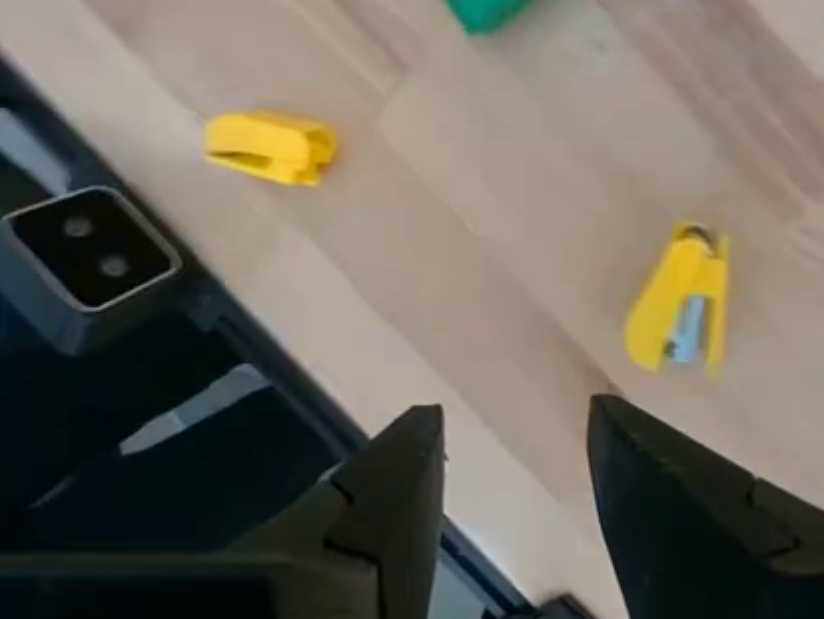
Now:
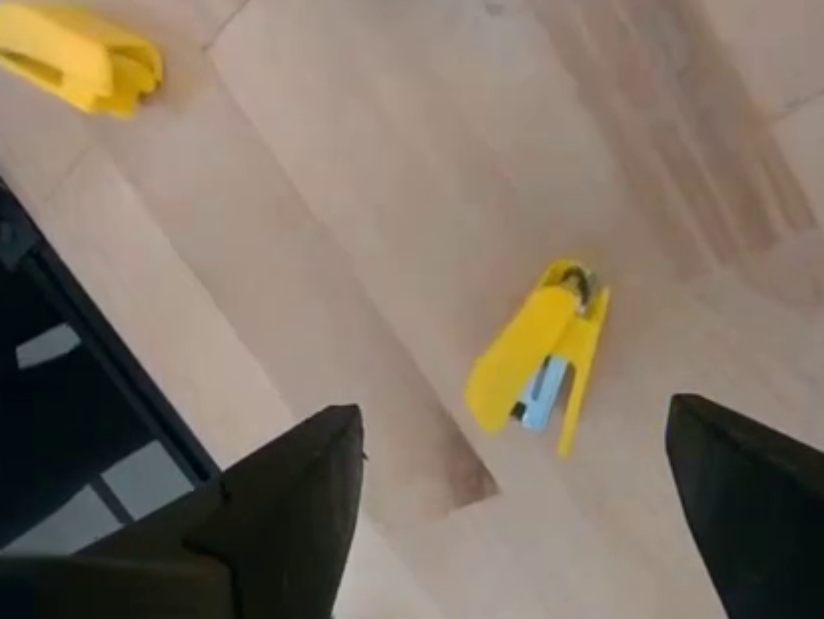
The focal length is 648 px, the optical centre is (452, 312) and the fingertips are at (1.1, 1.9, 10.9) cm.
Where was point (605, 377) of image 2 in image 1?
[736, 304]
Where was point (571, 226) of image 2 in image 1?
[686, 197]
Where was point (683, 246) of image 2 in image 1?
[778, 193]
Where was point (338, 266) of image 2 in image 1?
[492, 265]
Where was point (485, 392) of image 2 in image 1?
[639, 338]
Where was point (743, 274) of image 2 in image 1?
out of view
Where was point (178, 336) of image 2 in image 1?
[356, 355]
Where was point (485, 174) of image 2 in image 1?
[609, 171]
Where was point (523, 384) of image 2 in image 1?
[670, 324]
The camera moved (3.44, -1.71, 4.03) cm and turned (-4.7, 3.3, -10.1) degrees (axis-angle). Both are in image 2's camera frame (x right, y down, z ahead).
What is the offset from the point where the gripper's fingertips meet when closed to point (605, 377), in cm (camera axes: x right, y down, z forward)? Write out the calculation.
Same point in image 1: (736, 304)
Lens distortion: small
Corrected for the turn = (736, 304) rotated by (4.7, -3.3, 10.1) degrees = (695, 297)
Disparity in x = 695 - 605 = 90 px
Pixels from centre = 695 - 452 = 243 px
Depth = (focal length * move right - pixels from centre * move ahead) / disparity = (648 * 3.44 - 243 * 4.03) / 90 = (2229.12 - 979.29) / 90 = 1249.83 / 90 = 13.9 cm
Right of the camera = (x - centre x) * depth / focal length = (605 - 452) * 13.9 / 648 = 3.3 cm
Down from the camera = (y - centre y) * depth / focal length = (377 - 312) * 13.9 / 648 = 1.4 cm
Offset = (right, down, depth) - fingertips = (3.3, 1.4, 13.9) - (1.1, 1.9, 10.9) = (2.2, -0.5, 3.0) cm
Between the fingers? no
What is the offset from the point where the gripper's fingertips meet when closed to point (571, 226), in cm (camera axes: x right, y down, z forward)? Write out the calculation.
Same point in image 1: (686, 197)
Lens distortion: small
Corrected for the turn = (686, 197) rotated by (4.7, -3.3, 10.1) degrees = (669, 184)
Disparity in x = 669 - 571 = 98 px
Pixels from centre = 669 - 452 = 217 px
Depth = (focal length * move right - pixels from centre * move ahead) / disparity = (648 * 3.44 - 217 * 4.03) / 98 = (2229.12 - 874.51) / 98 = 1354.61 / 98 = 13.8 cm
Right of the camera = (x - centre x) * depth / focal length = (571 - 452) * 13.8 / 648 = 2.5 cm
Down from the camera = (y - centre y) * depth / focal length = (226 - 312) * 13.8 / 648 = -1.8 cm
Offset = (right, down, depth) - fingertips = (2.5, -1.8, 13.8) - (1.1, 1.9, 10.9) = (1.4, -3.7, 2.9) cm
Between the fingers? no
